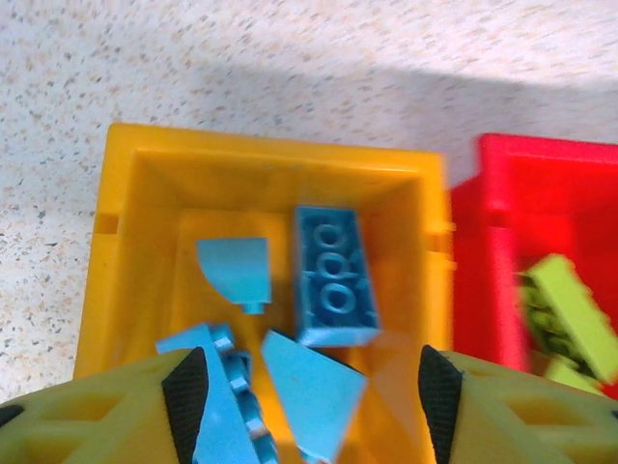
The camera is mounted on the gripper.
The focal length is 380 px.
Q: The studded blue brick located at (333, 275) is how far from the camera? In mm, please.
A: Approx. 167 millimetres.
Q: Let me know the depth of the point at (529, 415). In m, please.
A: Approx. 0.070 metres.
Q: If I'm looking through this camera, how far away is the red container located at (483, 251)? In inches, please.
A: Approx. 5.6 inches.
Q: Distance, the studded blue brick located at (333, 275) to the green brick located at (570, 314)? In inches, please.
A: Approx. 4.8 inches.
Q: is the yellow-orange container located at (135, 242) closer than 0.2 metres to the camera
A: Yep.
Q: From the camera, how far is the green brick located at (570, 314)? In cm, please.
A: Approx. 18.5 centimetres.
